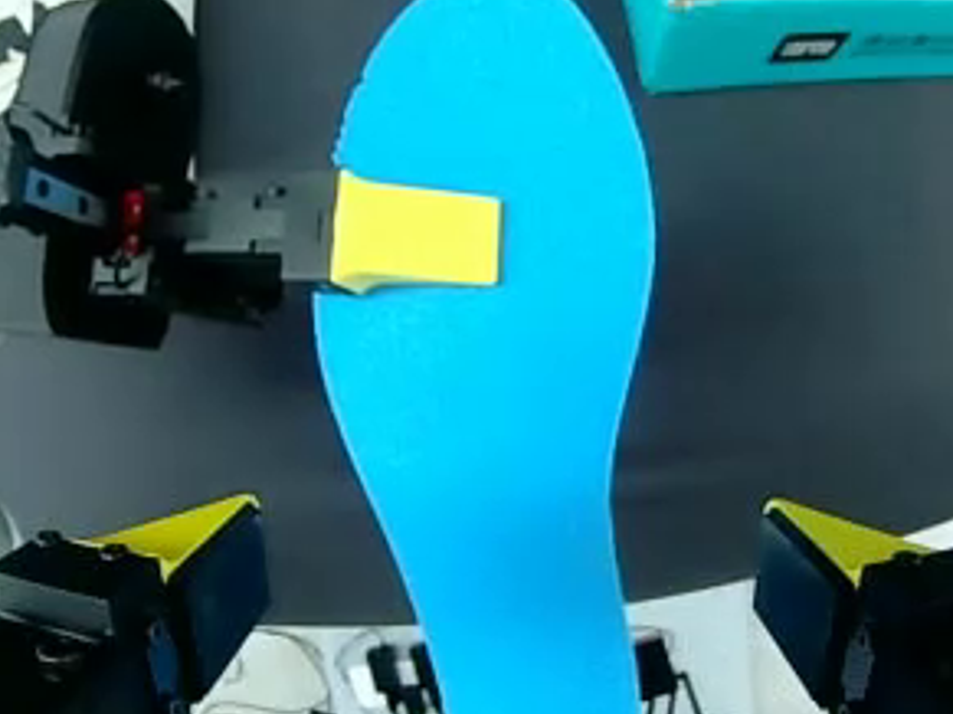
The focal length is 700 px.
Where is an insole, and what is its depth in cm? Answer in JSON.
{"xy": [479, 397], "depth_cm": 16.8}
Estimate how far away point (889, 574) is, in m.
0.08
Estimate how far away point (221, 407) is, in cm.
55.2
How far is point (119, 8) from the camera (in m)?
0.18
